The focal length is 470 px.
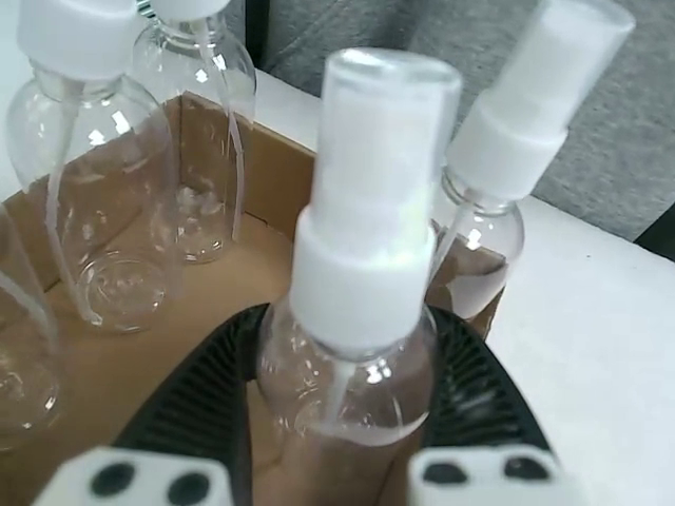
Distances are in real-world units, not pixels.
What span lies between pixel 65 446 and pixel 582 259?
22.8cm

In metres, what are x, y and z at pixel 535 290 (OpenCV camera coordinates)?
(0.086, 0.017, 0.219)

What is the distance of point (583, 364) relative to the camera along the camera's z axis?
20.1cm

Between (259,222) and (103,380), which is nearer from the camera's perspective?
(103,380)

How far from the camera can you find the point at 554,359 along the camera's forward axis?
19.9cm

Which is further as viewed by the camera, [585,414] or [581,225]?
[581,225]

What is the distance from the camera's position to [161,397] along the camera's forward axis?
9.1 centimetres

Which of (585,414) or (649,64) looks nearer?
(585,414)

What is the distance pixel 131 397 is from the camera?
5.96 inches

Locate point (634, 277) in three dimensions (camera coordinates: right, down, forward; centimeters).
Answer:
(14.3, 1.2, 23.7)

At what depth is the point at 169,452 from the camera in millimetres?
81

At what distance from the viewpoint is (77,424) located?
14.4 cm

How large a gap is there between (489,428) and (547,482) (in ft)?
0.046

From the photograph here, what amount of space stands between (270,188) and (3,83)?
139 mm

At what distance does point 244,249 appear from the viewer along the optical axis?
0.196 m

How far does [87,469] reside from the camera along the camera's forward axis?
0.235ft

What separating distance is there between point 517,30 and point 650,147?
0.310 feet

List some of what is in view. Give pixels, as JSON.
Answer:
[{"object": "capped bottle", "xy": [369, 211]}]
